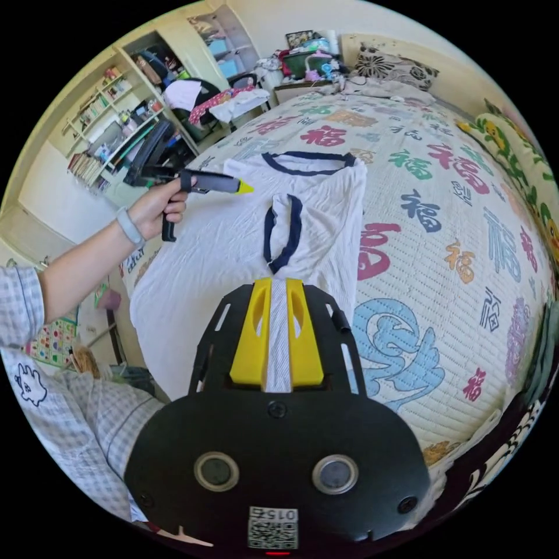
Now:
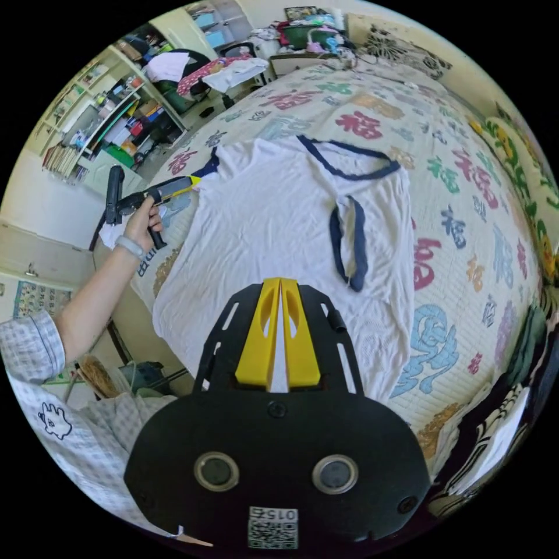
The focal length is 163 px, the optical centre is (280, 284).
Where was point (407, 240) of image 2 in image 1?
[351, 226]
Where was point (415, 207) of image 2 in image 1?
[365, 194]
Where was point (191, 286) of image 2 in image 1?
[158, 279]
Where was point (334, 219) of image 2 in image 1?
[269, 213]
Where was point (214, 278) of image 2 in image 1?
[173, 272]
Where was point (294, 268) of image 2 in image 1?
[228, 262]
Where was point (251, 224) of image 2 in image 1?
[207, 227]
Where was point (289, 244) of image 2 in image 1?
[229, 241]
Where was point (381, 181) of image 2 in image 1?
[330, 177]
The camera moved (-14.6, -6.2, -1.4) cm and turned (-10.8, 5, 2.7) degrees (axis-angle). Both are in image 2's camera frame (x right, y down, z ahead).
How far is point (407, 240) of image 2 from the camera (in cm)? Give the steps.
Same point in image 1: (351, 226)
Lens distortion: too large to triangulate
Depth by eye ~ 24.1 cm
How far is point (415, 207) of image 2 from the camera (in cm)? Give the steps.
Same point in image 1: (365, 194)
Lens distortion: too large to triangulate
Depth by eye ~ 24.1 cm
